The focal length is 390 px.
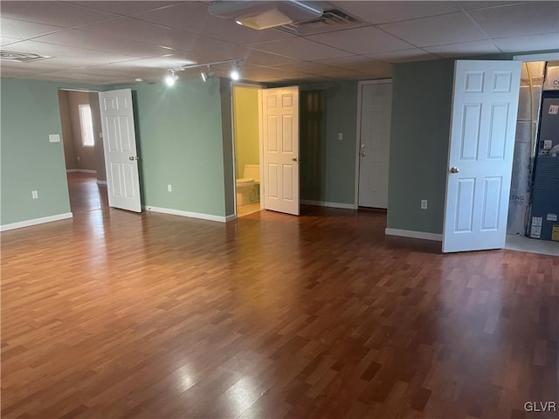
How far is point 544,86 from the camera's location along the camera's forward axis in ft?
15.7

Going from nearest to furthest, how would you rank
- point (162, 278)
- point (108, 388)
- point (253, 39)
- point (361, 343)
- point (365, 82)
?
point (108, 388)
point (361, 343)
point (253, 39)
point (162, 278)
point (365, 82)

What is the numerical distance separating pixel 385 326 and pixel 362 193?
4.22m

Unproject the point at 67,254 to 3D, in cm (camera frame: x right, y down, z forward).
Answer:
(-250, 53, 462)

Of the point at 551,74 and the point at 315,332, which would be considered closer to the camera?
the point at 315,332

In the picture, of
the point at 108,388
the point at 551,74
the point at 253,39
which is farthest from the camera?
the point at 551,74

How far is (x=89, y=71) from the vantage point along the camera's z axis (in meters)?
5.02

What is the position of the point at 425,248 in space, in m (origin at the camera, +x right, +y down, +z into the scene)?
(1.74, 0.46, 4.66)

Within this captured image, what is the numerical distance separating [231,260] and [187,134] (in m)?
2.69

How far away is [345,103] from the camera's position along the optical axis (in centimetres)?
668

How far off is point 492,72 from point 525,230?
2.22 meters

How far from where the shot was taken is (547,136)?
15.9 ft

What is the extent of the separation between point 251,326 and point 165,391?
2.74ft

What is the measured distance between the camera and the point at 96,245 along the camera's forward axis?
495cm

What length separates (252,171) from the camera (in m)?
7.93

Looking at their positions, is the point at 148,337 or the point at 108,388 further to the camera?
the point at 148,337

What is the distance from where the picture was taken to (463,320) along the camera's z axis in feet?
9.66

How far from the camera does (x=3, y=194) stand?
564cm

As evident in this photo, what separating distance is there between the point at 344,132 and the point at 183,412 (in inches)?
219

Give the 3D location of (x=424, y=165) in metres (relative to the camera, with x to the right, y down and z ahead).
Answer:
(1.81, -0.55, 4.86)

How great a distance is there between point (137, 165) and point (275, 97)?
265cm

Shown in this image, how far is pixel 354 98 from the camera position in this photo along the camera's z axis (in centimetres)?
659

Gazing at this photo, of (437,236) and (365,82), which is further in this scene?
(365,82)
